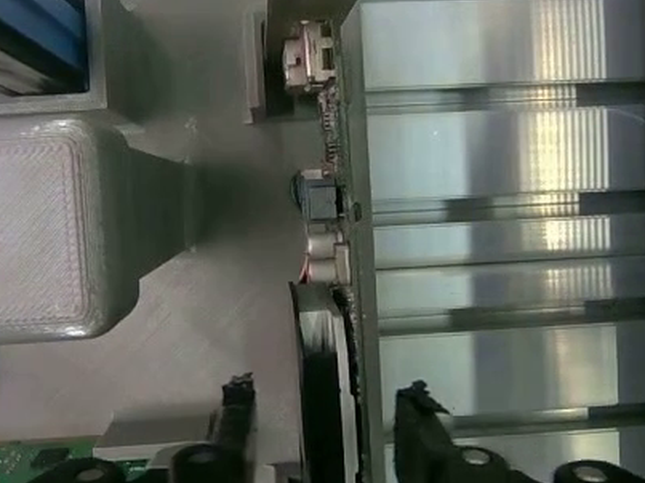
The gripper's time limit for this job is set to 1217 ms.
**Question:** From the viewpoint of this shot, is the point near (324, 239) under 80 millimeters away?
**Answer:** no

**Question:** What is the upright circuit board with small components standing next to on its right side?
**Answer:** A ridged silver metal surface

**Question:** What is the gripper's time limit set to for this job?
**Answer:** 1217 ms

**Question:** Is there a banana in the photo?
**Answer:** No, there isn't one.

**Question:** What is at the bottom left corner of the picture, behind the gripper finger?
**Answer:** It is part of a green circuit board.

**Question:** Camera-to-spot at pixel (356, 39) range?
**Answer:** 217 millimeters

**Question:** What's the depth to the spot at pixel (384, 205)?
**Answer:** 226 millimeters

